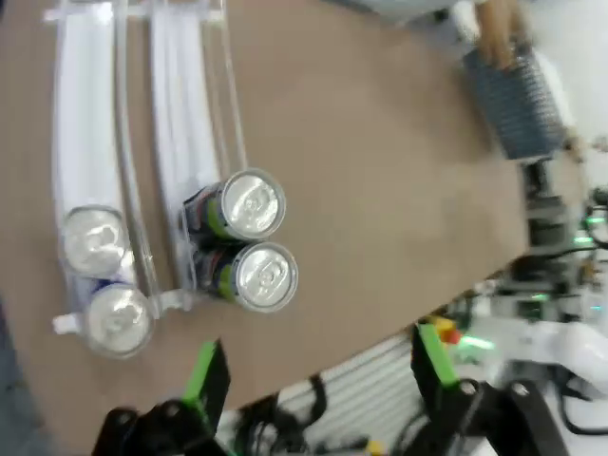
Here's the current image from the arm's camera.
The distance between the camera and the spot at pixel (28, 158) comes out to 10.5 inches.
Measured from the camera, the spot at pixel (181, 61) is 14.3 inches away.
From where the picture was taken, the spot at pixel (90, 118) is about 11.9 inches away.
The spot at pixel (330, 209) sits 19.2 inches from the camera.
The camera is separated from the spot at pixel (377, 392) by 28.4 inches.
